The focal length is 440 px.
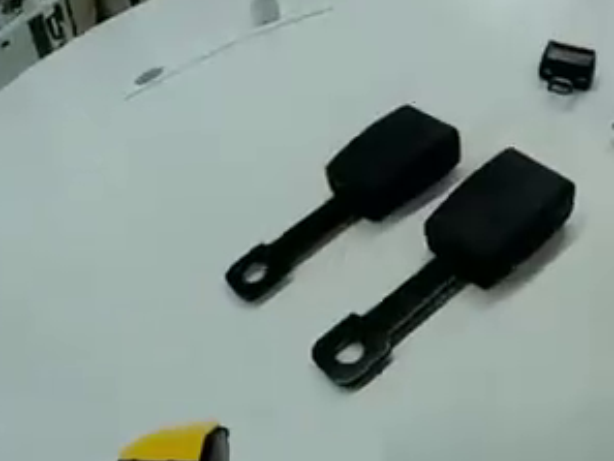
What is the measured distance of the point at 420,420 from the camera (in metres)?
0.175

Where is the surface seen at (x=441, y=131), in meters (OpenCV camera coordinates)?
(0.082, -0.063, 0.262)

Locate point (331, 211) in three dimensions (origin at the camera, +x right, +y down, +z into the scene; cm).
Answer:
(1.5, -1.1, 26.8)

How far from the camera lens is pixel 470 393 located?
0.177 metres

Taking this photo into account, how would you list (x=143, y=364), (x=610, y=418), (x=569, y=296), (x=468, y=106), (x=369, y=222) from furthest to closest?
(x=468, y=106) → (x=369, y=222) → (x=143, y=364) → (x=569, y=296) → (x=610, y=418)

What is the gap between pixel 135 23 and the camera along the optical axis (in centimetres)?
76.4

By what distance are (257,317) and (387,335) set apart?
0.072 m

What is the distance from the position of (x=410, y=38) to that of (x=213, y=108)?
0.754ft

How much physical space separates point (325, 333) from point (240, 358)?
0.047 meters

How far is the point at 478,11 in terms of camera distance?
1.624ft

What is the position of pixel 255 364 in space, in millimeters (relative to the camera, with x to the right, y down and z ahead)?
(-29, 65, 213)

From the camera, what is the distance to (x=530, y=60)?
37.8 cm

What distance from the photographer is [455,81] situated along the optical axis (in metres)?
0.367

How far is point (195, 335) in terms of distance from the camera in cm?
23.3

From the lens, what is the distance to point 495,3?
0.516m

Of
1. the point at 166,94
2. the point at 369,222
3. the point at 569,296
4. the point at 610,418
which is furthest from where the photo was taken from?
the point at 166,94

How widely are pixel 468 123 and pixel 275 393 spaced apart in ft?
0.796

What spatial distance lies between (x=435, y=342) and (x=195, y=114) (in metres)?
0.314

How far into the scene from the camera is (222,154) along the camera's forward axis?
34.7cm

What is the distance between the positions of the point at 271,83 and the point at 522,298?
0.322 m

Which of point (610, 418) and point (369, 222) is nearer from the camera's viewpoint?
point (610, 418)

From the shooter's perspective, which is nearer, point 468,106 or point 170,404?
point 170,404

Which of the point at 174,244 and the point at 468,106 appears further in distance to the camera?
the point at 468,106
